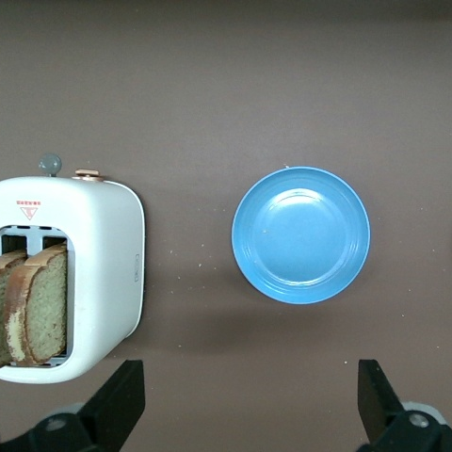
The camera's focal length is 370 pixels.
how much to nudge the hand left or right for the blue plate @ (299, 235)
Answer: right by 46 millimetres
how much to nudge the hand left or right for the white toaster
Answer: left by 178 millimetres
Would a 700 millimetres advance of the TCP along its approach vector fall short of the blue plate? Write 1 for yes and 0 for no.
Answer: 0
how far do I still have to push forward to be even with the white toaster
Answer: 235 millimetres
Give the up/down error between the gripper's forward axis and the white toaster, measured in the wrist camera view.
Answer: up by 35 millimetres
